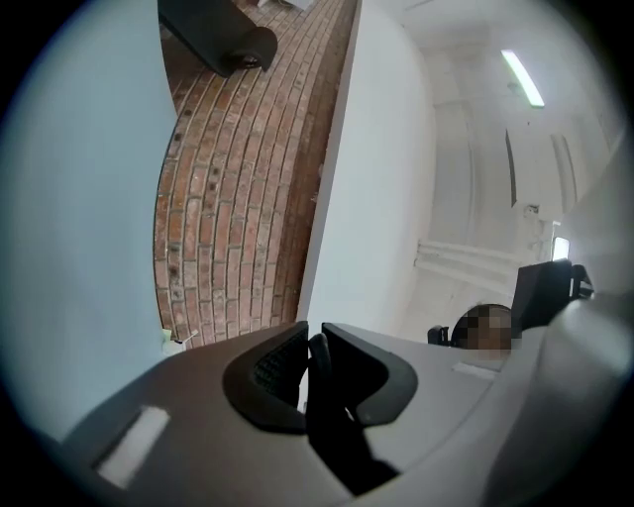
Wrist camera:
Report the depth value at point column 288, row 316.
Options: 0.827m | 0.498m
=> 0.827m
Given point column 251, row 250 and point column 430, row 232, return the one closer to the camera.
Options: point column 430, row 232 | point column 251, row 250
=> point column 251, row 250
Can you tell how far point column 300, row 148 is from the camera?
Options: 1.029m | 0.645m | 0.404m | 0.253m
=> 0.645m
